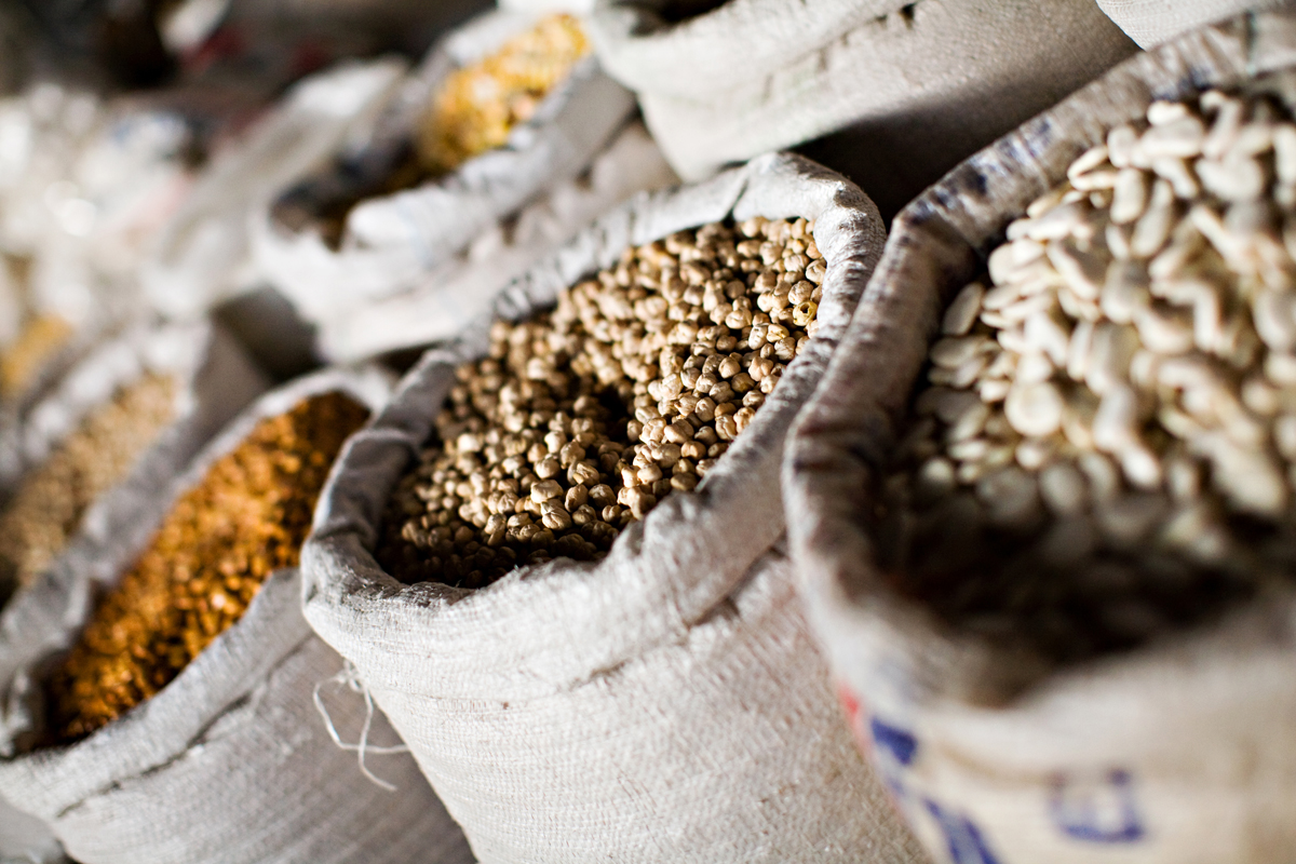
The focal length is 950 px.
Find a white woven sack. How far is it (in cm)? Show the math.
Position in the image: (454, 197)
Edge pixels: (291, 298), (602, 72)
Size in the image = √((602 - 291)² + (298 - 72)²) = 384 px
Real size ≈ 23.8 cm
Depth = focal length · real size / size in the image = 950 · 23.8 / 384 = 58.9 cm
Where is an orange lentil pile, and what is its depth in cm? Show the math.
Position in the image: (202, 566)
Edge pixels: (52, 738), (348, 397)
Size in the image = √((348 - 52)² + (738 - 397)²) = 452 px
Real size ≈ 25.0 cm
Depth = focal length · real size / size in the image = 950 · 25.0 / 452 = 52.5 cm
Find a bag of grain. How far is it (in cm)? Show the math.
Position in the image: (446, 162)
Edge pixels: (279, 286), (590, 57)
Size in the image = √((590 - 279)² + (286 - 57)²) = 386 px
Real size ≈ 25.9 cm
Depth = focal length · real size / size in the image = 950 · 25.9 / 386 = 63.7 cm
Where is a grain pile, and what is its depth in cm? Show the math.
Position in the image: (604, 402)
Edge pixels: (387, 569), (810, 242)
Size in the image = √((810 - 387)² + (569 - 242)²) = 535 px
Real size ≈ 24.2 cm
Depth = focal length · real size / size in the image = 950 · 24.2 / 535 = 43.0 cm
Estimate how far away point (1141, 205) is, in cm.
31.9
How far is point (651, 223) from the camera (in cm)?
49.3
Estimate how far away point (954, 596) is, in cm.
28.4
